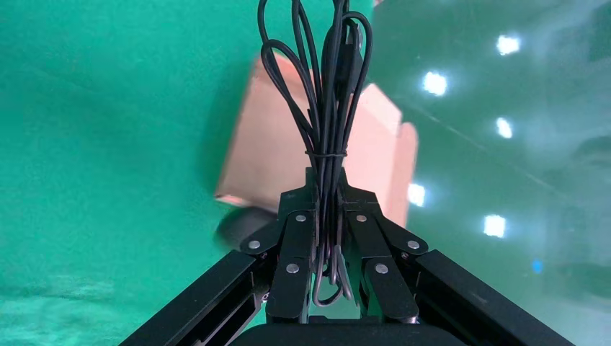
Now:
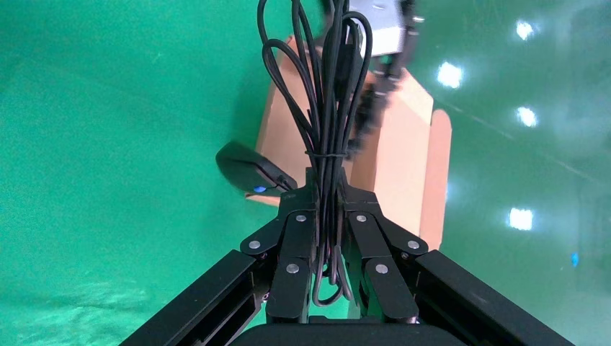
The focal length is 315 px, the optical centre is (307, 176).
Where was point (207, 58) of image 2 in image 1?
[184, 63]
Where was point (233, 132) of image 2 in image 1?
[204, 138]
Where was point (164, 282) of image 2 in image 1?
[132, 276]
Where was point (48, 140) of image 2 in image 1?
[23, 137]
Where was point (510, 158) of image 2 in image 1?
[481, 168]
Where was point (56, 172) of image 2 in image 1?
[29, 168]
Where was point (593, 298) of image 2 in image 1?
[554, 304]
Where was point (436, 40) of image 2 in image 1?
[415, 51]
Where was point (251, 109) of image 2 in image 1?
[226, 114]
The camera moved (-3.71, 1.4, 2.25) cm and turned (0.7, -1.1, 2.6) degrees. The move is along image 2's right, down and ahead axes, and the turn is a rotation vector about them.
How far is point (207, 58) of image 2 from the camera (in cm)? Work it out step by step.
Match in image 1: (184, 63)
Lens distortion: small
Without the rotation = (184, 63) rotated by (-0.7, 1.1, -2.6) degrees = (187, 74)
Shift in x = 187 - 207 = -20 px
Pixels from centre = 187 - 307 = -120 px
Depth = (focal length * move right - pixels from centre * move ahead) / shift = (315 * (-3.71) - (-120) * 2.25) / (-20) = (-1168.65 - (-270)) / (-20) = -898.65 / (-20) = 44.9 cm
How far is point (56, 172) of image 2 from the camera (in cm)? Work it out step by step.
Match in image 1: (29, 168)
Lens distortion: small
Without the rotation = (29, 168) rotated by (-0.7, 1.1, -2.6) degrees = (40, 184)
Shift in x = 40 - 56 = -16 px
Pixels from centre = 40 - 307 = -267 px
Depth = (focal length * move right - pixels from centre * move ahead) / shift = (315 * (-3.71) - (-267) * 2.25) / (-16) = (-1168.65 - (-600.75)) / (-16) = -567.9 / (-16) = 35.5 cm
